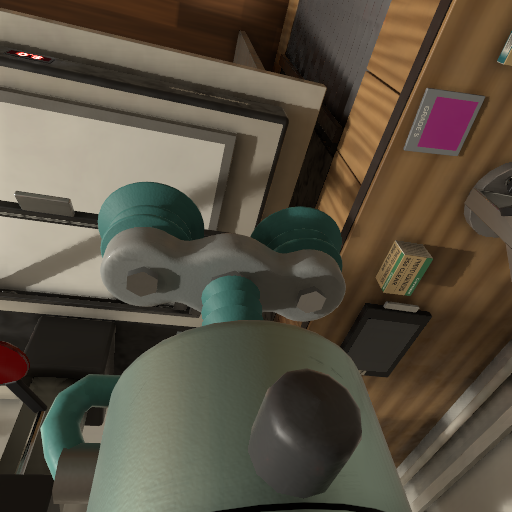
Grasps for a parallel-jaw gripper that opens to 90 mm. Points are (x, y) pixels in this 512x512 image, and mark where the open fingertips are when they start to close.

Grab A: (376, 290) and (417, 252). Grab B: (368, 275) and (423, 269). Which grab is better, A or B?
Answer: B

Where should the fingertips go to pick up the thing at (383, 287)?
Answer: [[375, 285], [398, 238]]

